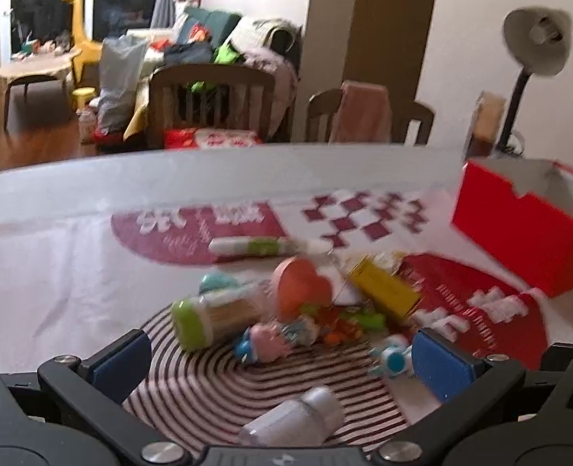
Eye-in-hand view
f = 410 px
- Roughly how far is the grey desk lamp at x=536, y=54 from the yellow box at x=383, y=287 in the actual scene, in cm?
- About 59.2 cm apart.
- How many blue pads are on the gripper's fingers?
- There are two blue pads.
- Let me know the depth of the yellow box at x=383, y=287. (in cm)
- The depth is 38.0 cm.
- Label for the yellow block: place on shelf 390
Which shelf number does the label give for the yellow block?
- The yellow block goes on shelf 390.
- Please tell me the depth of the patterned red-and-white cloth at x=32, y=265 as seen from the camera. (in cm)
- The depth is 38.8 cm.
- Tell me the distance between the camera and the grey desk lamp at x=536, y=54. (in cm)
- 60.8 cm or so.
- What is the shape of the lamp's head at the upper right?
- Rounded, like a bowl
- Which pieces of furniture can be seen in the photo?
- Table and wooden chairs
